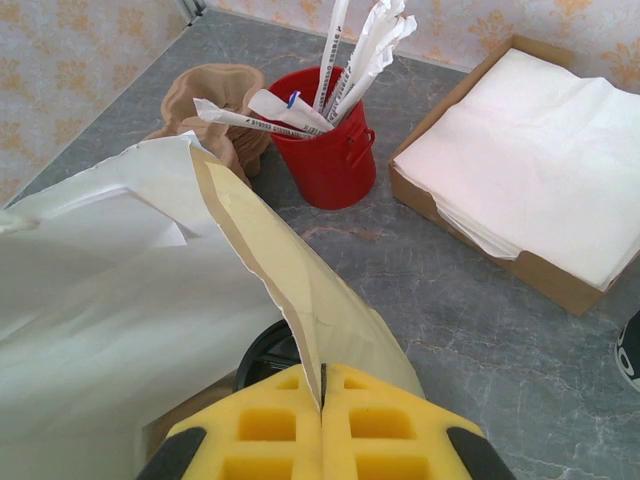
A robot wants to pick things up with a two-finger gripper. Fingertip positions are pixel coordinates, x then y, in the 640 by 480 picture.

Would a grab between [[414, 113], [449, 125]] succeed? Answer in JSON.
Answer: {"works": true}

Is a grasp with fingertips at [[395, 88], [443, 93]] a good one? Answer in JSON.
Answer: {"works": false, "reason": "misses"}

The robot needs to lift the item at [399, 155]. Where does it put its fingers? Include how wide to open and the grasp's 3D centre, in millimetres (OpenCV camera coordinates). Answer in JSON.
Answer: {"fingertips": [[436, 99], [460, 106]], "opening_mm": 28, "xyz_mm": [128, -138, 401]}

